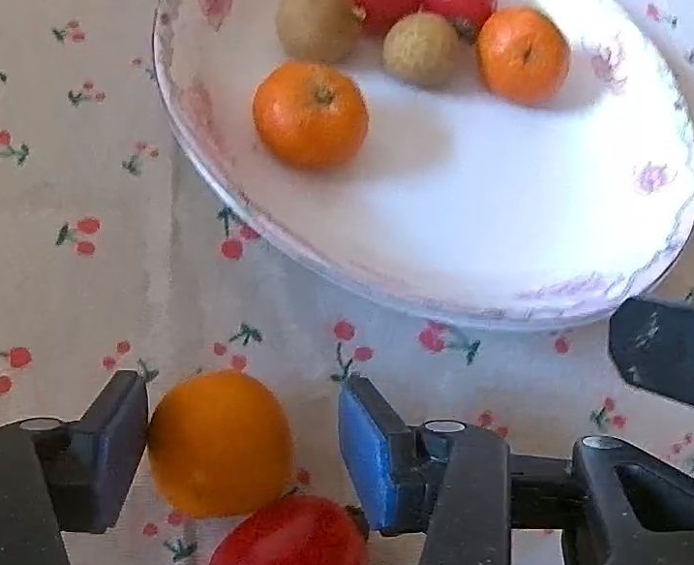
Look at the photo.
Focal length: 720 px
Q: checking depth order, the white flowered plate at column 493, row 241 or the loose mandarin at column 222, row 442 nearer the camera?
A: loose mandarin
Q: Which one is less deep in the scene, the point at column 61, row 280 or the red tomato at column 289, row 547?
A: red tomato at column 289, row 547
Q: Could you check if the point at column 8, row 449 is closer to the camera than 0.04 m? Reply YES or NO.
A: NO
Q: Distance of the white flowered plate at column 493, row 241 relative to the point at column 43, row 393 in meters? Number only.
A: 0.139
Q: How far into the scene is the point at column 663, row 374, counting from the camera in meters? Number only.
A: 0.135
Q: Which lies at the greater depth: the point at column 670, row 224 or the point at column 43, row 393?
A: point at column 670, row 224
